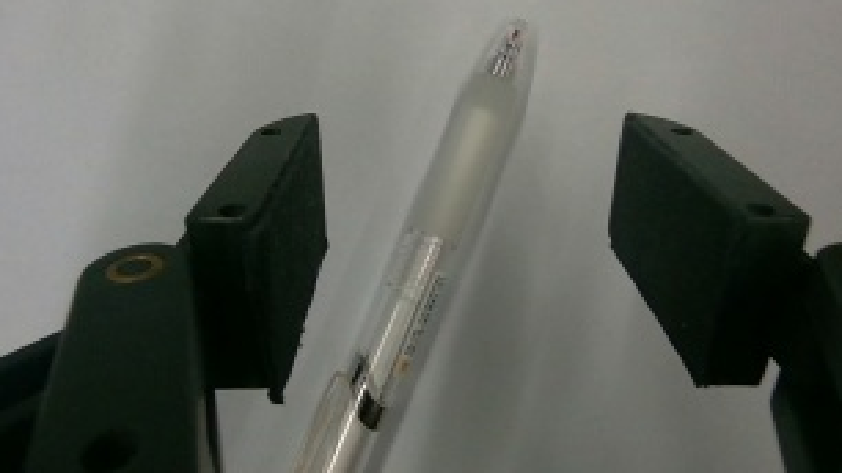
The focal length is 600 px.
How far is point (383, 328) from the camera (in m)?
0.140
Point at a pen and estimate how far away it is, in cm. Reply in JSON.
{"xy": [447, 213], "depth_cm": 14.3}
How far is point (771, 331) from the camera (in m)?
0.077
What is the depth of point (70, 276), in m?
0.145
